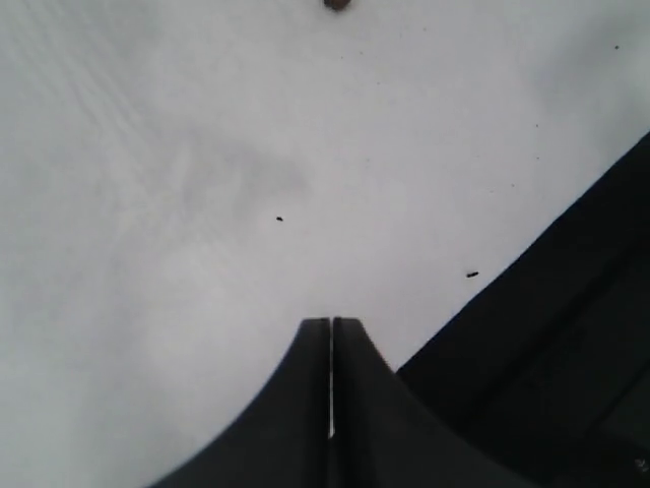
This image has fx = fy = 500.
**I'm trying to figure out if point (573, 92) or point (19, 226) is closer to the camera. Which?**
point (19, 226)

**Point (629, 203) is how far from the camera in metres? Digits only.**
0.363

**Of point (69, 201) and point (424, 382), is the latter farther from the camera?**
yes

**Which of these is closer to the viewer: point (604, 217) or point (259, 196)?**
point (259, 196)

